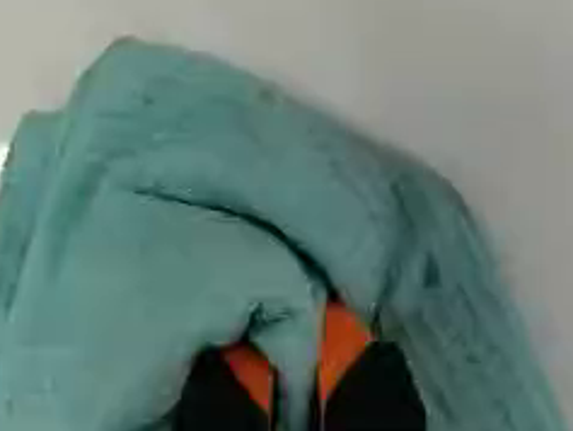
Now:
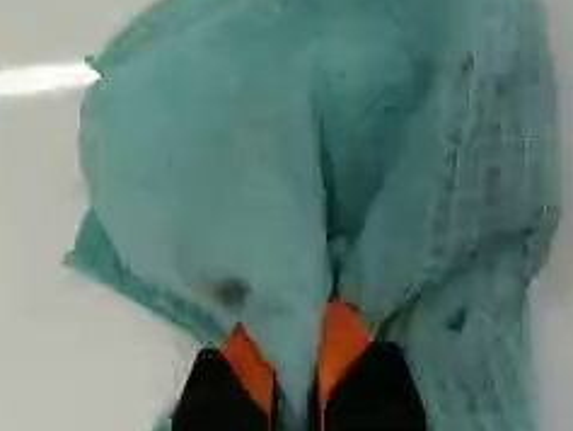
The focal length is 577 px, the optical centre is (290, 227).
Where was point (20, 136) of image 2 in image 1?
out of view
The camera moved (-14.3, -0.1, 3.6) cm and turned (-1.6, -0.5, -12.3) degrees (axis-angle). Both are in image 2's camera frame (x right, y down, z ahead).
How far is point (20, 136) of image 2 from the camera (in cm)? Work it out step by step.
In image 1: out of view, so can't triangulate
Depth ≈ 25.3 cm
